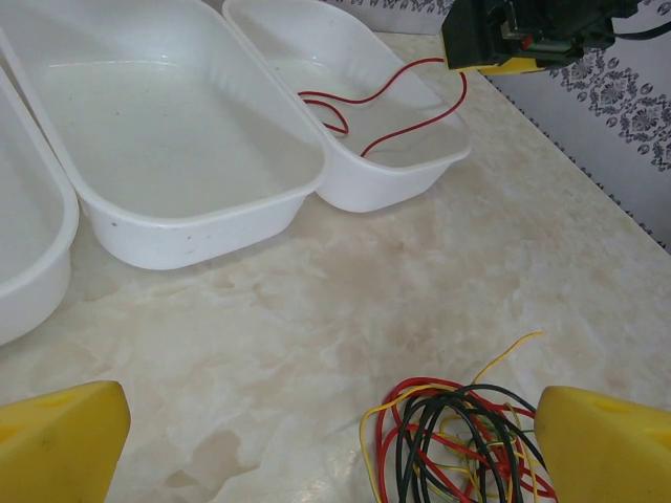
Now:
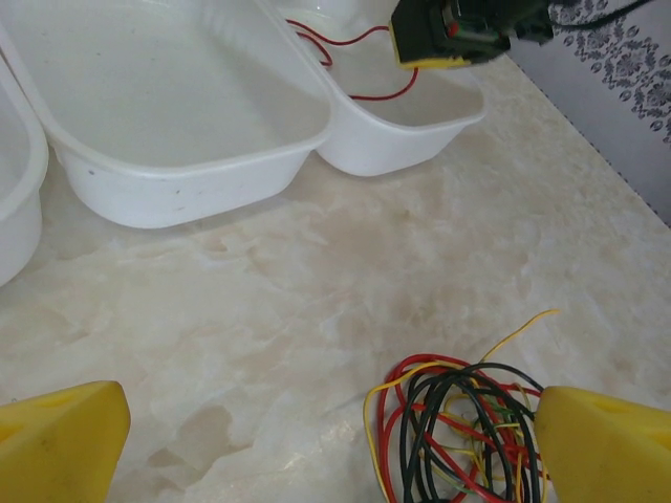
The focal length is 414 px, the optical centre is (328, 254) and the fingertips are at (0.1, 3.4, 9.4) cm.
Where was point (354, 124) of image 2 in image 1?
[347, 168]
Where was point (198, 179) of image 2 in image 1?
[207, 227]
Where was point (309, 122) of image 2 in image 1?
[306, 168]
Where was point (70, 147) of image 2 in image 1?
[97, 205]
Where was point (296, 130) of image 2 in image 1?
[294, 176]
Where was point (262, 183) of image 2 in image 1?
[264, 225]
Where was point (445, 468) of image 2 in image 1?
[440, 486]
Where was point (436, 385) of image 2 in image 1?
[430, 406]
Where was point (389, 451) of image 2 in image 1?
[386, 470]
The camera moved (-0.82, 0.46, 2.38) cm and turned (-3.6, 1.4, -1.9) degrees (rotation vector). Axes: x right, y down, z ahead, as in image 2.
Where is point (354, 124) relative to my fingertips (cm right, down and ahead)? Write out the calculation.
Match in image 1: (347, 168)
Lens distortion: small
Corrected for the turn = (347, 168) rotated by (3.6, -1.4, 1.9) degrees = (340, 141)
Disparity in y = 141 - 124 = 17 px
Pixels from centre = 141 - 254 = -113 px
Depth = (focal length * move down - pixels from centre * move ahead) / disparity = (414 * 0.46 - (-113) * 2.38) / 17 = (190.44 - (-268.94)) / 17 = 459.38 / 17 = 27.0 cm
Right of the camera = (x - centre x) * depth / focal length = (354 - 328) * 27.0 / 414 = 1.7 cm
Down from the camera = (y - centre y) * depth / focal length = (124 - 254) * 27.0 / 414 = -8.5 cm
Offset = (right, down, depth) - fingertips = (1.7, -8.5, 27.0) - (0.1, 3.4, 9.4) = (1.6, -11.9, 17.6) cm
If I closed now, would that point be between the fingertips? no
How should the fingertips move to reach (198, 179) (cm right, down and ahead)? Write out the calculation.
Match in image 1: (207, 227)
Lens distortion: small
Corrected for the turn = (207, 227) rotated by (3.6, -1.4, 1.9) degrees = (197, 196)
Disparity in y = 196 - 179 = 17 px
Pixels from centre = 196 - 254 = -58 px
Depth = (focal length * move down - pixels from centre * move ahead) / disparity = (414 * 0.46 - (-58) * 2.38) / 17 = (190.44 - (-138.04)) / 17 = 328.48 / 17 = 19.3 cm
Right of the camera = (x - centre x) * depth / focal length = (198 - 328) * 19.3 / 414 = -6.1 cm
Down from the camera = (y - centre y) * depth / focal length = (179 - 254) * 19.3 / 414 = -3.5 cm
Offset = (right, down, depth) - fingertips = (-6.1, -3.5, 19.3) - (0.1, 3.4, 9.4) = (-6.2, -6.9, 9.9) cm
If I closed now, would that point be between the fingertips? no
